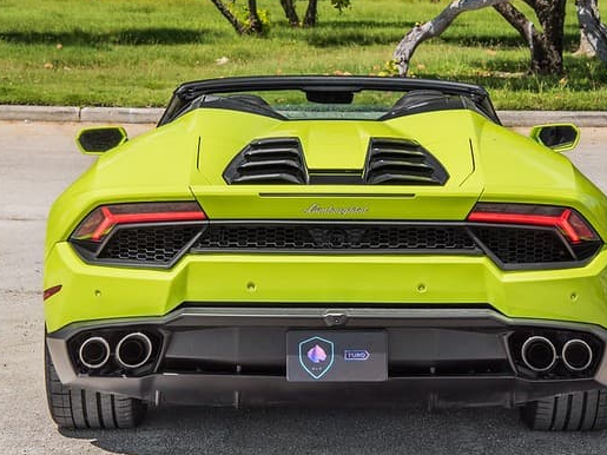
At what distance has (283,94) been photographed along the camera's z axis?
12982 millimetres

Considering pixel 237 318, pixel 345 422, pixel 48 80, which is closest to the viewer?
pixel 237 318

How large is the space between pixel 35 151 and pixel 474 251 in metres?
10.1

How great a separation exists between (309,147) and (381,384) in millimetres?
870

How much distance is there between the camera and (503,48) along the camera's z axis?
92.1 ft

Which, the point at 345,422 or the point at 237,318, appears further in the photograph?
the point at 345,422

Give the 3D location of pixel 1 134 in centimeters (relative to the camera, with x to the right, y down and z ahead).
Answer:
(-335, -103, 1543)

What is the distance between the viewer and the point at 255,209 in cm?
450

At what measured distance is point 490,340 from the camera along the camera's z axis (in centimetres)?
452

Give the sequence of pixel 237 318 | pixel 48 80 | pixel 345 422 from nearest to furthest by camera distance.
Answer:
pixel 237 318, pixel 345 422, pixel 48 80

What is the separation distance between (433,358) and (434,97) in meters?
1.60

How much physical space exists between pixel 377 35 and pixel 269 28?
423 cm

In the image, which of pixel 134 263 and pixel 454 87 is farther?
pixel 454 87

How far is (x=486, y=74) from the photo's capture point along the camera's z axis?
21674 mm

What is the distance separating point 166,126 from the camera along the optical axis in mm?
5360

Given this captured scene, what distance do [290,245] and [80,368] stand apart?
0.85m

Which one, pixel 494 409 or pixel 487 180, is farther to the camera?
pixel 494 409

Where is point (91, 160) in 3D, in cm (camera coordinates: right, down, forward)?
(-202, -63, 1324)

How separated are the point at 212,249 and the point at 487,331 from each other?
936 mm

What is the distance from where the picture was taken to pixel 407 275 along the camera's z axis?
4459 millimetres

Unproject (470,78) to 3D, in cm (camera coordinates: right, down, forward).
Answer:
(252, -225, 2085)

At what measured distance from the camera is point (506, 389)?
458 cm

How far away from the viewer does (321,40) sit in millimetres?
29993
